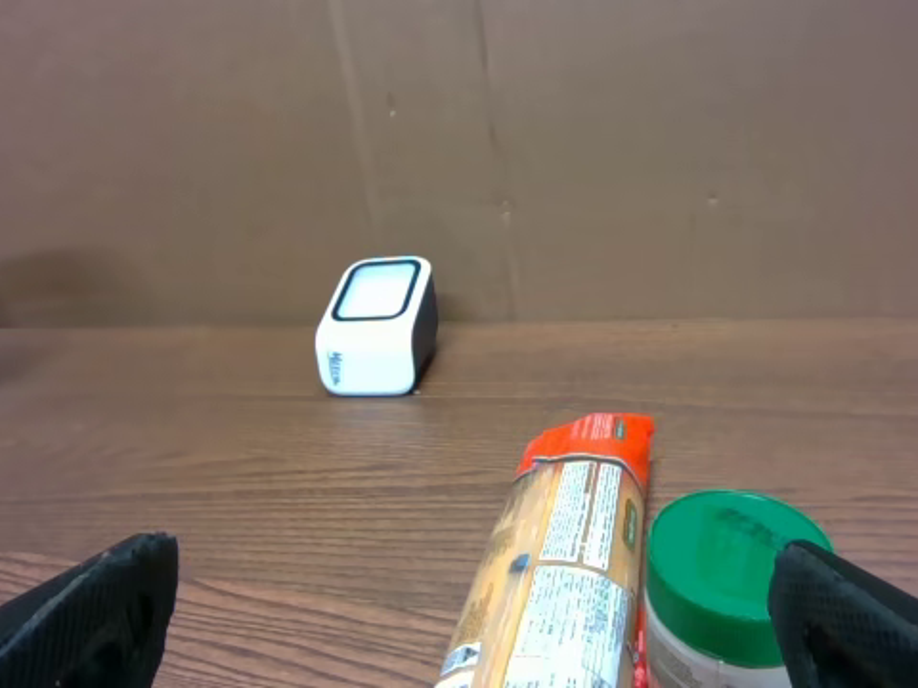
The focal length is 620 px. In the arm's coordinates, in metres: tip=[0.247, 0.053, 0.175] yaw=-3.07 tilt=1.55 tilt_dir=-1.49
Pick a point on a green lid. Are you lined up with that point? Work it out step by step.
Green lid: pixel (721, 532)
Going straight down, the gripper lands: below the image
Error right in the image ~ 0.080 m
Error up in the image ~ 0.113 m
Image right, in the arm's axes = (cos(yaw), sin(yaw)) = (cos(-3.07), sin(-3.07)) = (-0.997, -0.072)
Image up, in the arm's axes = (-sin(yaw), cos(yaw)) = (0.072, -0.997)
Move = error right * image right + error up * image up = 0.080 * (-0.997, -0.072) + 0.113 * (0.072, -0.997) = (-0.072, -0.118) m
Goal = tip + move = (0.247, 0.053) + (-0.072, -0.118) = (0.175, -0.065) m
Distance to move = sqrt((-0.072)**2 + (-0.118)**2) = 0.138 m
Lined up (within 0.02 m)? 0.138 >= 0.02, so no
